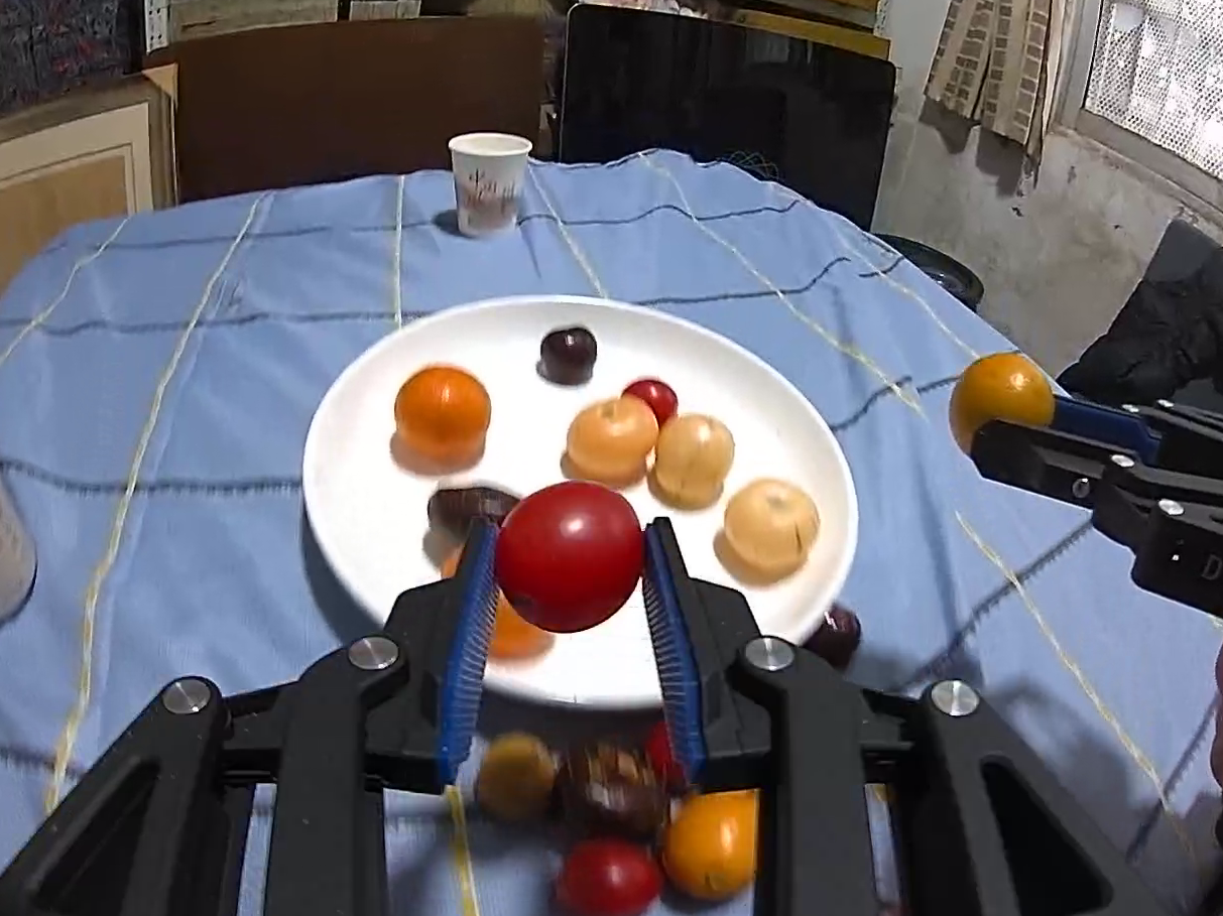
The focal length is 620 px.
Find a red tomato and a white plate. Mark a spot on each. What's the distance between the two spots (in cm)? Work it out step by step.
Red tomato: pixel (570, 570), depth ≈ 10.7 cm
White plate: pixel (351, 427), depth ≈ 28.6 cm
Offset in the image plane ≈ 10.5 cm
Depth offset = 28.6 − 10.7 = 17.9 cm
Total distance = √(offset in the image plane² + depth offset²) = √(10.5² + 17.9²) = 20.8 cm
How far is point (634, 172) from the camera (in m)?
0.71
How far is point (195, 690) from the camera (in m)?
0.06
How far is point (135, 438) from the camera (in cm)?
29.4
